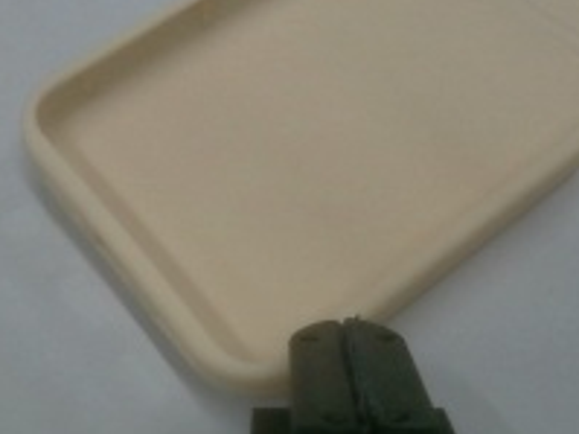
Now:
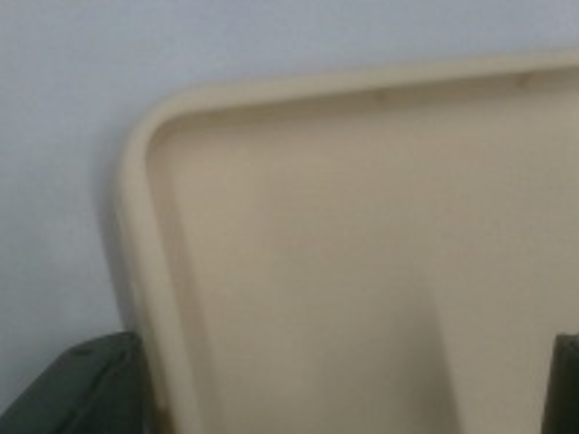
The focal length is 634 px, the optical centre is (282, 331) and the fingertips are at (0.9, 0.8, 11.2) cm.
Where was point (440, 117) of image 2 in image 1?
[268, 15]
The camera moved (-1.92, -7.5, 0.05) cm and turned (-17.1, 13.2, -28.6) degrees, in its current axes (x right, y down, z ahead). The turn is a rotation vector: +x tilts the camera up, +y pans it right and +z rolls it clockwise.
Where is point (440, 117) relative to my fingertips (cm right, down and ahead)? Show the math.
Same point in image 1: (268, 15)
Lens distortion: small
Without the rotation = (268, 15) rotated by (17.1, -13.2, 28.6) degrees = (350, -263)
Disparity in y = -263 - 117 = -380 px
Pixels from centre = -263 - 331 = -594 px
Depth = (focal length · move down - pixels from centre · move ahead) / disparity = (634 · (-7.5) - (-594) · 0.05) / (-380) = (-4755 - (-29.7)) / (-380) = -4725.3 / (-380) = 12.4 cm
Right of the camera = (x - centre x) · depth / focal length = (440 - 282) · 12.4 / 634 = 3.1 cm
Down from the camera = (y - centre y) · depth / focal length = (117 - 331) · 12.4 / 634 = -4.2 cm
Offset = (right, down, depth) - fingertips = (3.1, -4.2, 12.4) - (0.9, 0.8, 11.2) = (2.2, -5.0, 1.2) cm
Between the fingers? no
